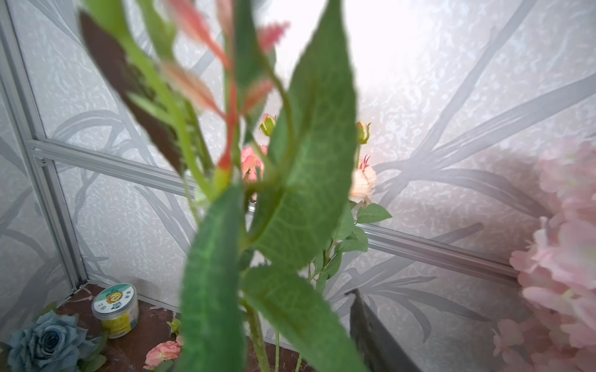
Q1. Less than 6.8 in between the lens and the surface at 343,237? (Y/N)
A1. N.

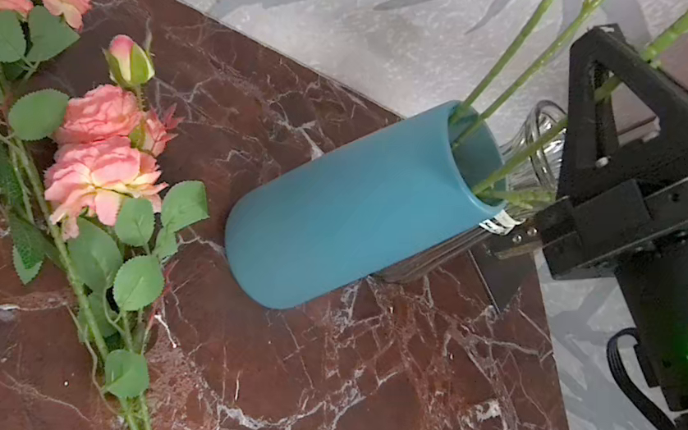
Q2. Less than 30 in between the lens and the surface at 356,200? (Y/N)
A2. Y.

